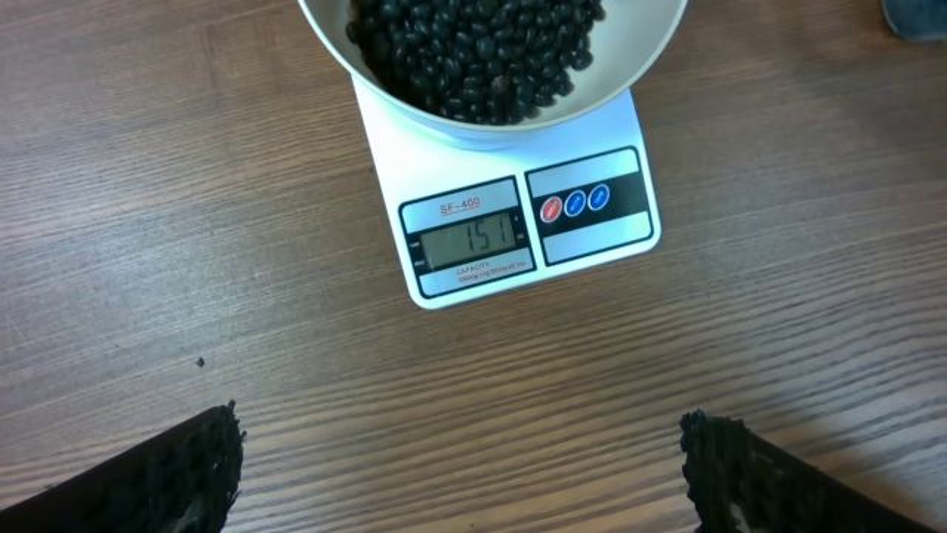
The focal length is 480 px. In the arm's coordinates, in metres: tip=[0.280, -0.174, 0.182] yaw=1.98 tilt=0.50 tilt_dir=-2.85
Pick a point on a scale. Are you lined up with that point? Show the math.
Scale: at (527, 212)
Spot straight below the gripper: (452, 336)
Offset right in the picture ≈ 0.041 m
Offset up in the picture ≈ 0.073 m
Picture right, in the arm's axes = (cos(yaw), sin(yaw)) = (cos(1.98), sin(1.98)) = (-0.398, 0.917)
Picture up, in the arm's axes = (-sin(yaw), cos(yaw)) = (-0.917, -0.398)
Move = offset right * picture right + offset up * picture up = 0.041 * (-0.398, 0.917) + 0.073 * (-0.917, -0.398) = (-0.083, 0.009) m
Goal = tip + move = (0.280, -0.174) + (-0.083, 0.009) = (0.197, -0.165) m
Length of the move = sqrt((-0.083)^2 + 0.009^2) = 0.083 m
Lined up (within 0.02 m)? 0.083 >= 0.02, so no
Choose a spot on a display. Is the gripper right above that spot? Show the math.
Display: at (459, 243)
Spot straight below the gripper: (452, 336)
Offset right in the picture ≈ 0.003 m
Offset up in the picture ≈ 0.054 m
Picture right, in the arm's axes = (cos(yaw), sin(yaw)) = (cos(1.98), sin(1.98)) = (-0.398, 0.917)
Picture up, in the arm's axes = (-sin(yaw), cos(yaw)) = (-0.917, -0.398)
Move = offset right * picture right + offset up * picture up = 0.003 * (-0.398, 0.917) + 0.054 * (-0.917, -0.398) = (-0.051, -0.019) m
Goal = tip + move = (0.280, -0.174) + (-0.051, -0.019) = (0.229, -0.193) m
Length of the move = sqrt((-0.051)^2 + (-0.019)^2) = 0.054 m
Lined up (within 0.02 m)? 0.054 >= 0.02, so no
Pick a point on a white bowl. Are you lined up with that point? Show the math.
White bowl: at (629, 36)
Spot straight below the gripper: (452, 336)
Offset right in the picture ≈ 0.078 m
Offset up in the picture ≈ 0.147 m
Picture right, in the arm's axes = (cos(yaw), sin(yaw)) = (cos(1.98), sin(1.98)) = (-0.398, 0.917)
Picture up, in the arm's axes = (-sin(yaw), cos(yaw)) = (-0.917, -0.398)
Move = offset right * picture right + offset up * picture up = 0.078 * (-0.398, 0.917) + 0.147 * (-0.917, -0.398) = (-0.166, 0.013) m
Goal = tip + move = (0.280, -0.174) + (-0.166, 0.013) = (0.114, -0.161) m
Length of the move = sqrt((-0.166)^2 + 0.013^2) = 0.167 m
Lined up (within 0.02 m)? 0.167 >= 0.02, so no
